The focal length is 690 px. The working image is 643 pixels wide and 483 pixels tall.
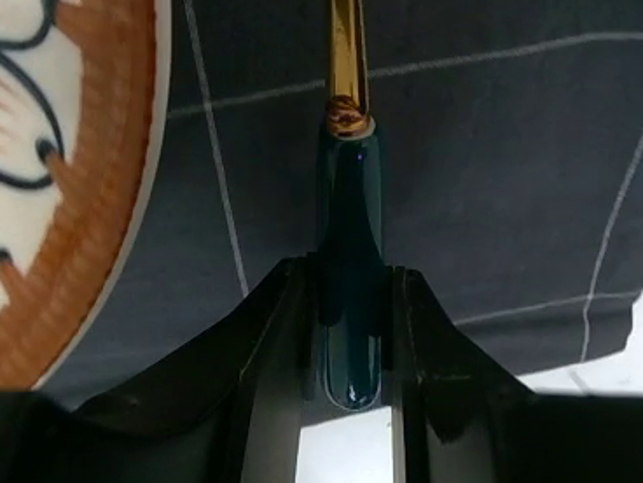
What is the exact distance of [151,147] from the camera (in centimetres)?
8.1

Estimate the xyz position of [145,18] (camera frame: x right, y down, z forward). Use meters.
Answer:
(-0.018, -0.023, 0.072)

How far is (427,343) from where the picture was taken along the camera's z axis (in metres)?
0.098

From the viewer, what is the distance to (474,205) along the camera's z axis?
159 mm

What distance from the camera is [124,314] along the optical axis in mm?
157

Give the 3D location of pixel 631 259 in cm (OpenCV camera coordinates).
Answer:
(8.9, 0.5, 19.1)

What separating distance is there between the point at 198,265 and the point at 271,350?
0.048 metres

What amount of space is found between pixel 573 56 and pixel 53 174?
9.9cm

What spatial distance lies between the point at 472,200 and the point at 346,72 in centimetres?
5.7

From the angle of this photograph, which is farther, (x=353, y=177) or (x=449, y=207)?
(x=449, y=207)

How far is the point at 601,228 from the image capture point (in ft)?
0.581

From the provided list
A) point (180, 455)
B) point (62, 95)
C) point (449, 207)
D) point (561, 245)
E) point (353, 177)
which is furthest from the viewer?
point (561, 245)

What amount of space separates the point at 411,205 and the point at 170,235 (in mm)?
53

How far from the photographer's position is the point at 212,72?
0.389 feet

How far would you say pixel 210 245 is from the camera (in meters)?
0.149

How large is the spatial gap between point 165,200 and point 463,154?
63mm

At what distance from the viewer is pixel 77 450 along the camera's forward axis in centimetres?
4.6

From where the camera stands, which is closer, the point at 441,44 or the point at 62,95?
the point at 62,95

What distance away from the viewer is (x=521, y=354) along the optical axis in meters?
0.211

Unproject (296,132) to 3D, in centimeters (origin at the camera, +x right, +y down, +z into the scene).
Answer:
(-0.5, -2.1, 13.3)

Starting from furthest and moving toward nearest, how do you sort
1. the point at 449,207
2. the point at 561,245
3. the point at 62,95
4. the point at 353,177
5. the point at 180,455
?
the point at 561,245, the point at 449,207, the point at 353,177, the point at 62,95, the point at 180,455

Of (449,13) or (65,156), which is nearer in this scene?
(65,156)

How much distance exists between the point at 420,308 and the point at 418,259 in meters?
0.057
